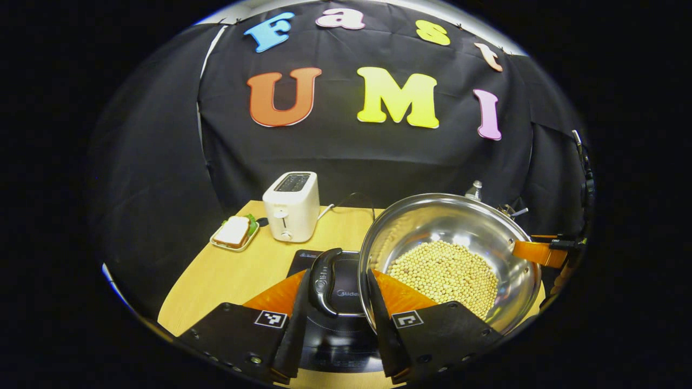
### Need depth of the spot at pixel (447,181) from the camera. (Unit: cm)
I'd say 67.7 centimeters.

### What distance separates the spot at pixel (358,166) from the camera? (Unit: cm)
Close to 67.3 centimeters.

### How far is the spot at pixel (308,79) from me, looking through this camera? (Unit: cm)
I'd say 50.7 centimeters.

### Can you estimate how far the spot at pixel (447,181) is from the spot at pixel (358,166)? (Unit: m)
Somewhere around 0.411 meters.

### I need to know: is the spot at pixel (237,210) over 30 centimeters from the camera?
Yes

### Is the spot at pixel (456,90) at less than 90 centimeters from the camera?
Yes

